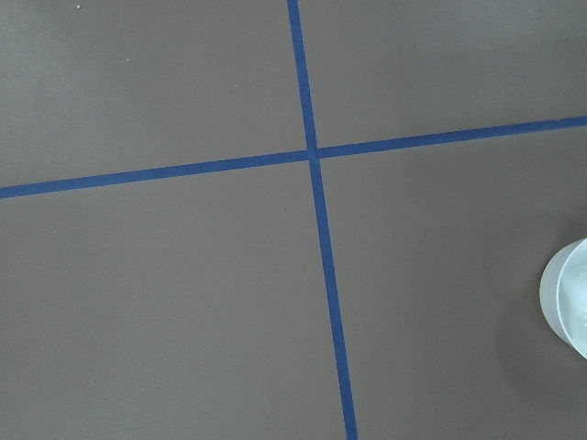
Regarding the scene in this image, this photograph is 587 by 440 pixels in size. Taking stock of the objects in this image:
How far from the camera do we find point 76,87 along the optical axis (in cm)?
39.3

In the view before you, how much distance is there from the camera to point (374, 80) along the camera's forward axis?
15.78 inches

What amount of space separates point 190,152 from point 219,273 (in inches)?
4.48

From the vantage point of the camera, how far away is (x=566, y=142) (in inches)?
15.76

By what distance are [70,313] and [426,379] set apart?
320 mm

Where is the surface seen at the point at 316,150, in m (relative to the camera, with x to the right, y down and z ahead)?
(0.021, -0.066, 0.394)

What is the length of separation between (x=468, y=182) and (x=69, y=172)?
365 millimetres

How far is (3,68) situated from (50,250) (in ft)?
0.581

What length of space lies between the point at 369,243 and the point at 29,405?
330 millimetres

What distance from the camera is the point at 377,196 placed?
392mm

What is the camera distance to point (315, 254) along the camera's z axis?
385 millimetres

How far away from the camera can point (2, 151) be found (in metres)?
0.387

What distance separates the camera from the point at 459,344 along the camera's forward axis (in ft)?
1.252

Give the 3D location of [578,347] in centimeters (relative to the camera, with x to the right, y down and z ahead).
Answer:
(24.6, 10.9, 36.8)

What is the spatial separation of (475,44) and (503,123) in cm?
8.1

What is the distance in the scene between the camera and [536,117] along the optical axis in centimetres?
40.2

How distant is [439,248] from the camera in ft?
1.276

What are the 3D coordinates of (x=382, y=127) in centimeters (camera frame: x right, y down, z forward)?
(8.3, -8.8, 39.8)
